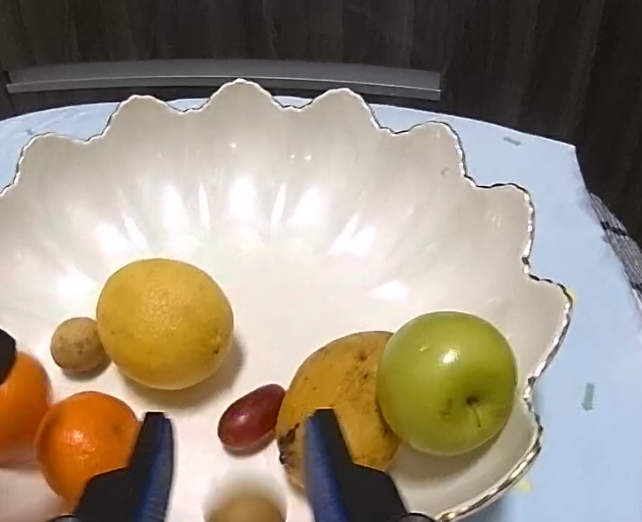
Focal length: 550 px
Work out how far pixel (537, 188) is from the camera's viewpoint. (Unit: meters) No need to be exact.
Answer:
0.34 m
how far away is pixel (563, 178) from the camera in this shot
(Unit: meters) No need to be exact.
Answer:
0.34 m
What distance separates pixel (43, 456) from the camera? (Unit: meters) No need to be exact.
Answer:
0.17 m
Please tell me the depth of pixel (256, 100) as seen from the camera. (Unit: meters) No need to be exact.
Answer:
0.30 m
Could you check which is nearer to the camera, pixel (146, 286) or pixel (107, 492)?
Answer:
pixel (107, 492)
